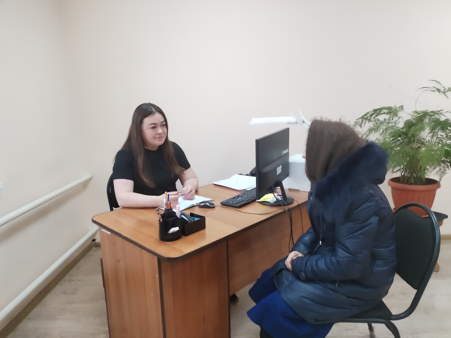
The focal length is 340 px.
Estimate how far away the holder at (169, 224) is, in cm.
146.3
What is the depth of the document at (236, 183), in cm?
234.9
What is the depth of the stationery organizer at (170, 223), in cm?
146.3
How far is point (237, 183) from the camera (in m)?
2.34
